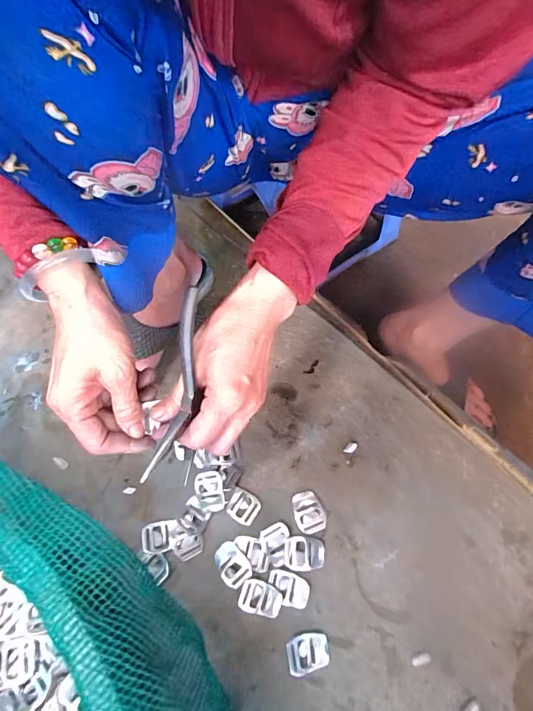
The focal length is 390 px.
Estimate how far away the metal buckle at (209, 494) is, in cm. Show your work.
Edges: (210, 470), (210, 511)
True size ≈ 4.2 cm
Size in the image = 511 - 470 = 41 px
Distance from the camera = focal length × true size / size in the image = 390 × 4.2 / 41 = 40.0 cm
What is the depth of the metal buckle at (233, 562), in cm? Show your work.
Edges: (218, 549), (244, 582)
True size ≈ 4.1 cm
Size in the image = √((244 - 218)² + (582 - 549)²) = 42 px
Distance from the camera = focal length × true size / size in the image = 390 × 4.1 / 42 = 38.1 cm
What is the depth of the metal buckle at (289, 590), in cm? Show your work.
Edges: (268, 583), (308, 583)
True size ≈ 3.8 cm
Size in the image = 308 - 268 = 40 px
Distance from the camera = focal length × true size / size in the image = 390 × 3.8 / 40 = 37.0 cm
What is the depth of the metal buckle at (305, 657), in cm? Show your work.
Edges: (306, 631), (306, 675)
True size ≈ 4.0 cm
Size in the image = 675 - 631 = 44 px
Distance from the camera = focal length × true size / size in the image = 390 × 4.0 / 44 = 35.5 cm
